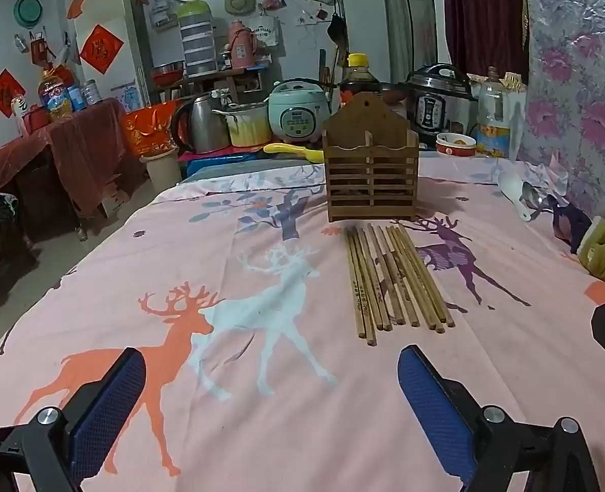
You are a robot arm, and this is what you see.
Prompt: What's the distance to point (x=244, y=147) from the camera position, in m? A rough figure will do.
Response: 1.09m

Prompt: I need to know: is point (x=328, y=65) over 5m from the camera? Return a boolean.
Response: false

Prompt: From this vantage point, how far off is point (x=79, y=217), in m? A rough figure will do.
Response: 1.56m

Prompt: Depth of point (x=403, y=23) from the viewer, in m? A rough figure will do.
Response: 1.83m

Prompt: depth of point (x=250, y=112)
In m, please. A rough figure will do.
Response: 1.01m

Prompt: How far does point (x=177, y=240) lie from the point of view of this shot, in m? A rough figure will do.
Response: 0.47m

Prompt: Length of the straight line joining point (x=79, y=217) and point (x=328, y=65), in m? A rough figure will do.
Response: 2.14m

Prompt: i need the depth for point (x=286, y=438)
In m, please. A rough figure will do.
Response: 0.19m

